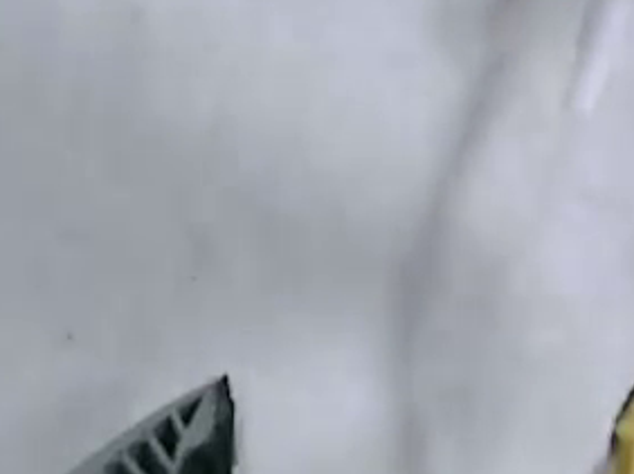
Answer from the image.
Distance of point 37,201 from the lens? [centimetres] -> 14.4
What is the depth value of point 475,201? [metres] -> 0.139
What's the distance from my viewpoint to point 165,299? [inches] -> 5.7
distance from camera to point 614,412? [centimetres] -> 14.1
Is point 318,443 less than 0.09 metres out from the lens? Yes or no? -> no
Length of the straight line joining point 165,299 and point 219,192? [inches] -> 0.7
